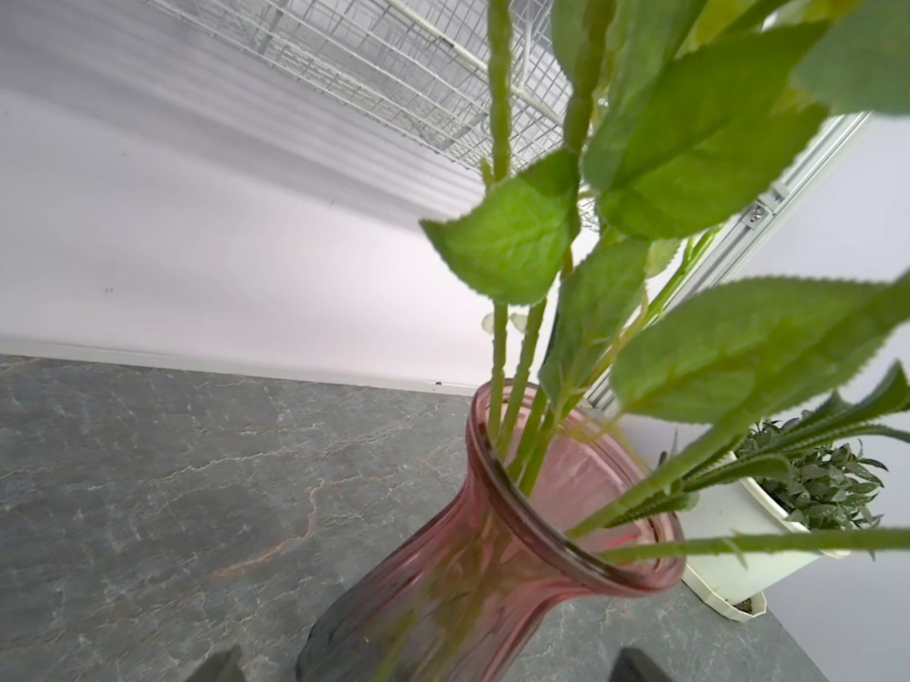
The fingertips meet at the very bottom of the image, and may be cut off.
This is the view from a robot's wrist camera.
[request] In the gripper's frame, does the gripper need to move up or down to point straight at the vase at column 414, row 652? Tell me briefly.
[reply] Move the gripper down.
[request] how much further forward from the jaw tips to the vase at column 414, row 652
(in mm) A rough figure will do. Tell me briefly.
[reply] 81 mm.
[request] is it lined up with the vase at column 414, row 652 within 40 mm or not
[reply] nope
